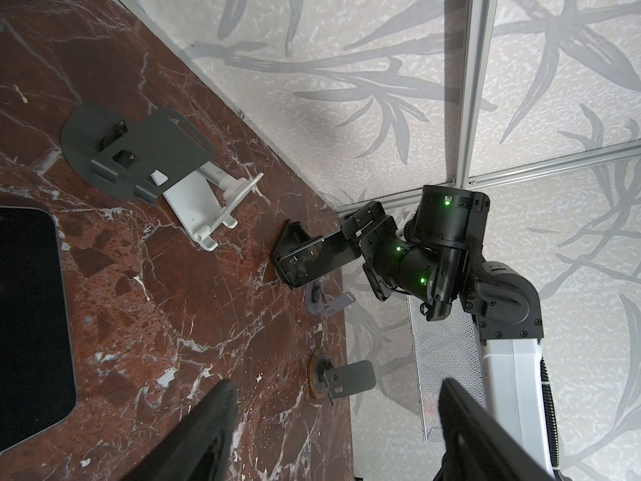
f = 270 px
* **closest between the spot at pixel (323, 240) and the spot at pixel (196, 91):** The spot at pixel (196, 91)
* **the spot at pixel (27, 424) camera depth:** 19.8 cm
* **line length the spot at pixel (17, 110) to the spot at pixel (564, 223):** 98.7 cm
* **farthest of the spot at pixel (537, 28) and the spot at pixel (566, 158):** The spot at pixel (566, 158)
